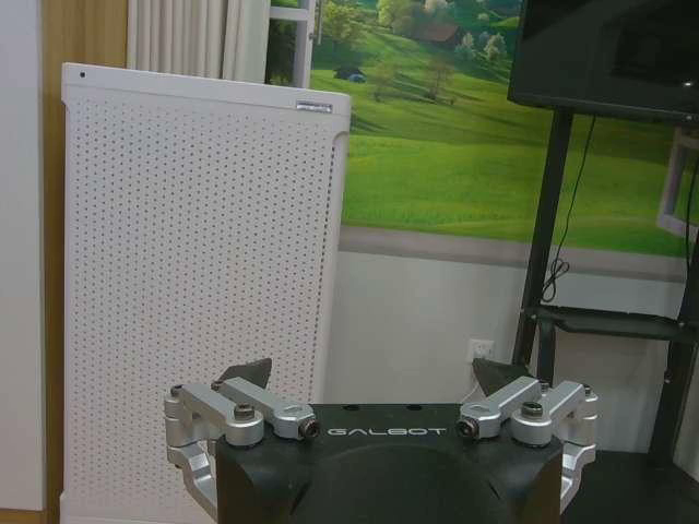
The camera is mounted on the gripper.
In three-dimensional space, how far apart are the spot at pixel (x=435, y=24) and the spot at pixel (x=55, y=107)? Answer in feet. Roughly is fine. Tell me briefly.
About 3 feet apart.
Quick one: the spot at pixel (x=55, y=107) nearer the lens than the spot at pixel (x=649, y=432)?
yes
Need the closer of the spot at pixel (x=435, y=24) and the spot at pixel (x=98, y=140) to the camera. Tell me briefly.
The spot at pixel (x=98, y=140), by the look of it.
What's the 3D distance the spot at pixel (x=98, y=140) to the spot at pixel (x=442, y=318)? Answer in feet. Roughly is fine. Tell me briefly.
Approximately 4 feet.
So how far is the spot at pixel (x=360, y=137) from the spot at pixel (x=649, y=432)? Answer in feet. Roughly is fine. Tell me briefly.
Looks like 5 feet.
Please report the distance between the lens and the spot at pixel (x=442, y=318). Answer in feet. Roughly is fine. Tell me briefly.
About 5 feet.
What depth would a depth sensor at the camera report for the spot at pixel (x=585, y=490)? Answer in feet. Roughly is fine. Tell me briefly.
4 feet or so.
